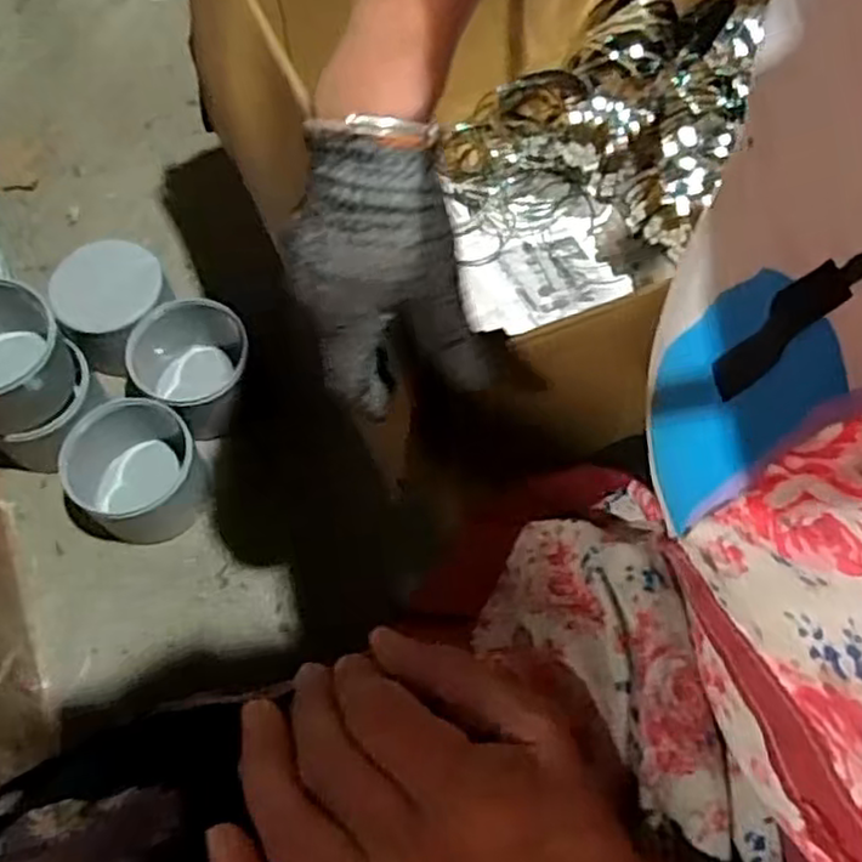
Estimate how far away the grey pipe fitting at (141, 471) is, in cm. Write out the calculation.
Edges: (58, 471), (205, 471)
Real span ~ 12.9 cm
Span in the image = 205 - 58 = 147 px
Focal length ~ 840 px
Distance = focal length * real span / span in the image = 840 * 12.9 / 147 = 73.7 cm
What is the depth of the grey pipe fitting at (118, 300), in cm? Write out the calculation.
Edges: (152, 252), (87, 359)
Real span ~ 12.2 cm
Span in the image = sqrt((152 - 87)**2 + (359 - 252)**2) = 125 px
Distance = focal length * real span / span in the image = 840 * 12.2 / 125 = 82.0 cm
